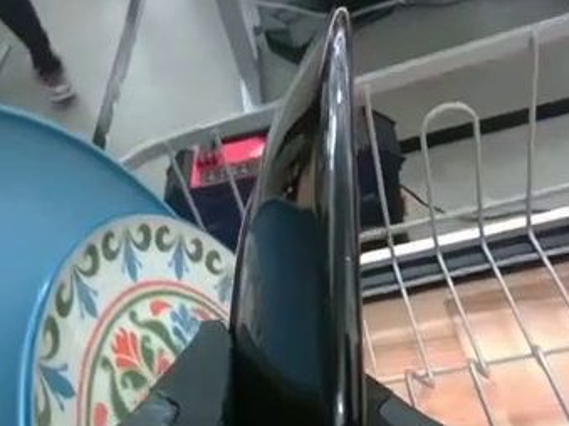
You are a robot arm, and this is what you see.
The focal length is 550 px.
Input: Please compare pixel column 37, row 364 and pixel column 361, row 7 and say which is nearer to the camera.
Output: pixel column 37, row 364
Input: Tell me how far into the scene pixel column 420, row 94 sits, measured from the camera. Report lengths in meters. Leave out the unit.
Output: 1.9
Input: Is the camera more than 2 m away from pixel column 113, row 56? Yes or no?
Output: yes
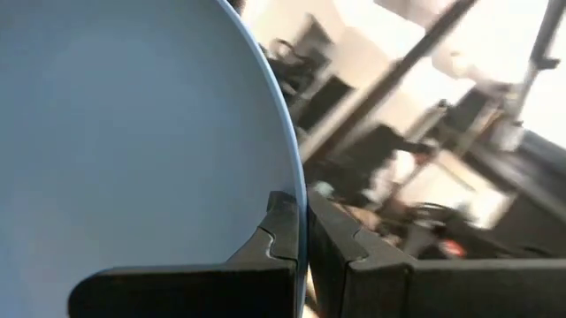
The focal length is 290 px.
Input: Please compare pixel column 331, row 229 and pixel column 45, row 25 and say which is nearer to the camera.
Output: pixel column 331, row 229
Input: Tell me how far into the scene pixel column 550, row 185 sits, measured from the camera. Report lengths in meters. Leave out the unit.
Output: 3.3
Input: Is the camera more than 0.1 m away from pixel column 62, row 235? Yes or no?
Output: yes
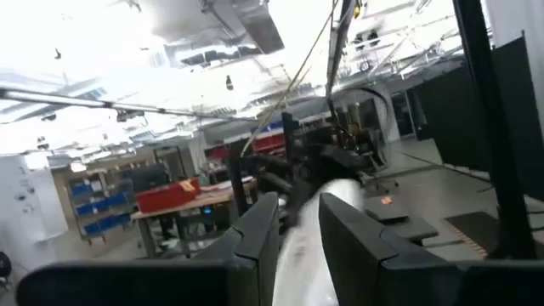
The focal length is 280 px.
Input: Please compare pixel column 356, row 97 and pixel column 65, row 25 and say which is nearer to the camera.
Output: pixel column 65, row 25
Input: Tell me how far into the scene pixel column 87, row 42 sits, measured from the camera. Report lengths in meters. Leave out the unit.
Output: 3.1
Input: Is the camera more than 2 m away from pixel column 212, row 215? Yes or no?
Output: yes
